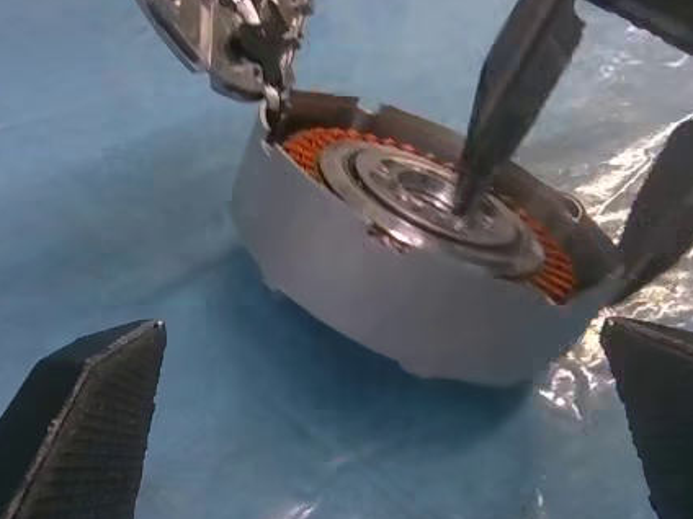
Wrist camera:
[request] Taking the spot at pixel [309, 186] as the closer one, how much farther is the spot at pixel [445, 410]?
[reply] Estimated 2.2 centimeters.
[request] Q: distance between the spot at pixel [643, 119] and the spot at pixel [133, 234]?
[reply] I get 21.4 centimeters.
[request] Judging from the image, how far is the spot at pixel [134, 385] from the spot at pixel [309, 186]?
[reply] Around 5.6 centimeters.
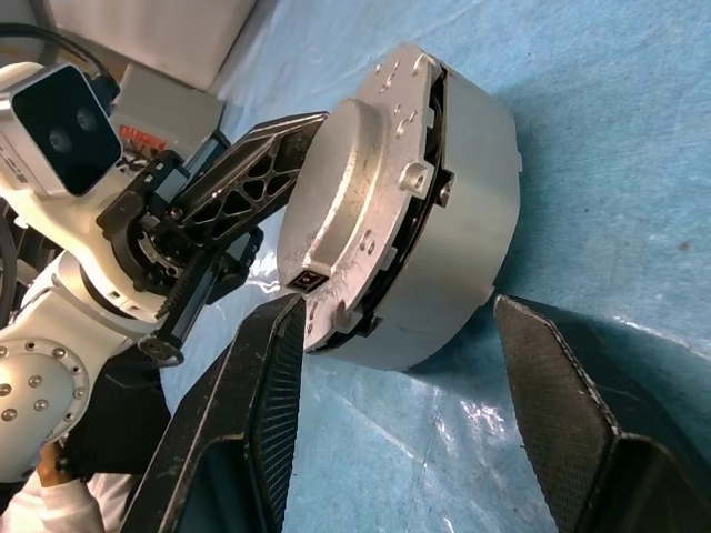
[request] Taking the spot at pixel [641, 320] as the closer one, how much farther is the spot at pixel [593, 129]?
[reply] Estimated 2.1 centimeters.
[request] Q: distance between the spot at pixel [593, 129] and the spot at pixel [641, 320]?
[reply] I get 4.7 centimeters.
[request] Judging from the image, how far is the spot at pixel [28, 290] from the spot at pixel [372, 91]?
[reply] Around 18.4 centimeters.
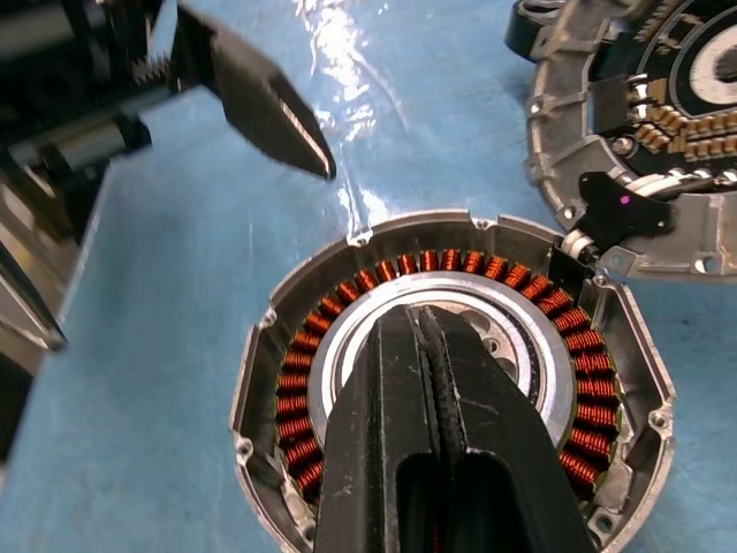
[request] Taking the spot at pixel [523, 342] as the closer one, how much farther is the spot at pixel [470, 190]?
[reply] Estimated 7.3 centimeters.
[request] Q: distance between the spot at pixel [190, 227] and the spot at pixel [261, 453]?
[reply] I get 12.9 centimeters.
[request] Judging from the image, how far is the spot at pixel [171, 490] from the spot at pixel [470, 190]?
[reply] Around 14.2 centimeters.
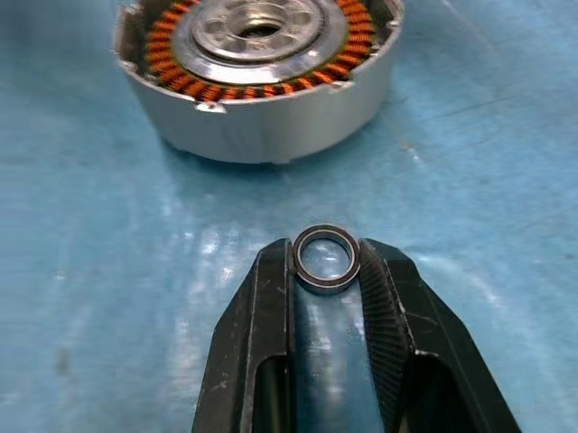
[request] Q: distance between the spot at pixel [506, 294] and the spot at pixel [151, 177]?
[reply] I get 11.2 centimeters.
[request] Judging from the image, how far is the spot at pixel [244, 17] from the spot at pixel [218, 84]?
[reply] Around 3.5 centimeters.
